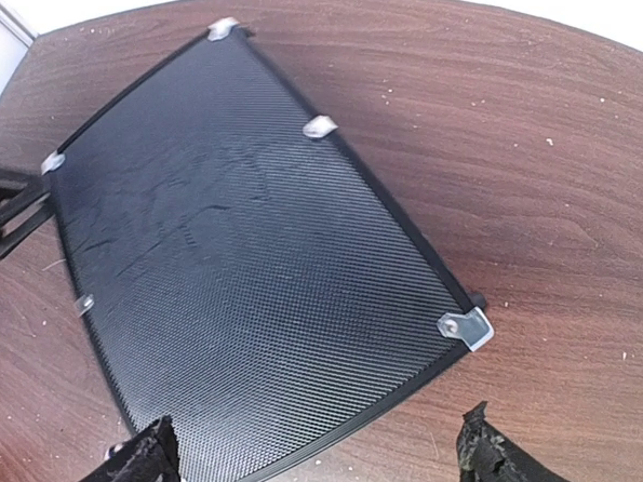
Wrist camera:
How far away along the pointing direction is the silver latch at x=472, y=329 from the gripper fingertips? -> That'd be 6.9 cm.
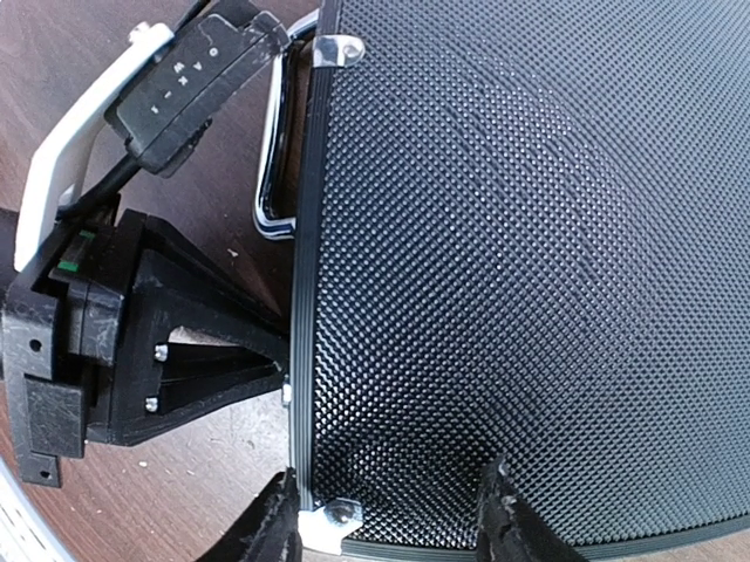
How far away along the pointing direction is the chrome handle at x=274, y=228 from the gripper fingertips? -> That'd be 8.7 cm.
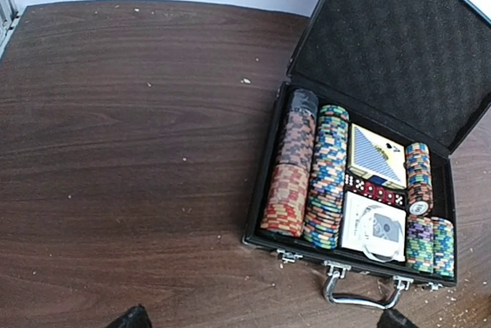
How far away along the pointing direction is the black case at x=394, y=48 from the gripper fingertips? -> That'd be 29.4 cm.
